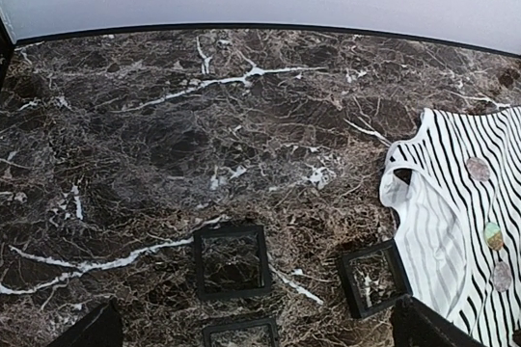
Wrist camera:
Prompt: Tell me the sideways distance I'd have to cover to line up with the garment located at column 442, row 240. Give it in m. No need to be exact. Answer in a sentence.
Response: That's 0.24 m to the right.

